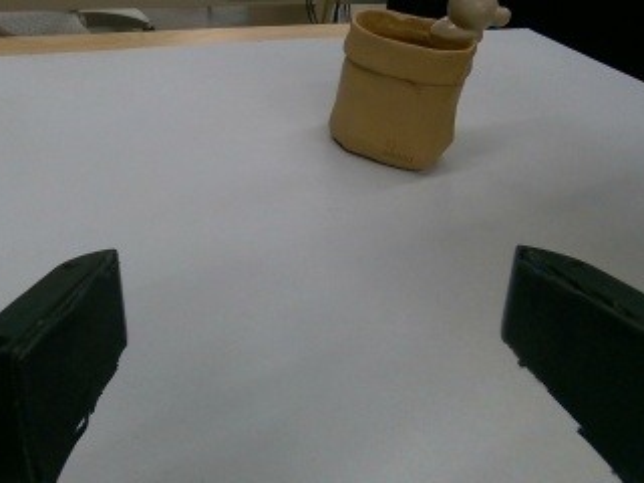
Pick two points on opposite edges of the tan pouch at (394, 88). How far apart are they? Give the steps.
Physical span ≈ 7.0 cm
Endpoints: (342, 74), (455, 104)
Apparent span = √((455 − 342)² + (104 − 74)²) = 117 px
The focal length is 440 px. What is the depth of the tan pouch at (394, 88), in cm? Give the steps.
Distance = focal length × physical span ÷ apparent span = 440 × 7.0 ÷ 117 = 26.3 cm
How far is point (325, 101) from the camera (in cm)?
34.8
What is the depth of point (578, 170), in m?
0.32
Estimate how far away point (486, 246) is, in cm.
24.2
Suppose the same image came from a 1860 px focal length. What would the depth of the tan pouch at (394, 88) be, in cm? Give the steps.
Distance = focal length × physical span ÷ apparent span = 1860 × 7.0 ÷ 117 = 111.3 cm
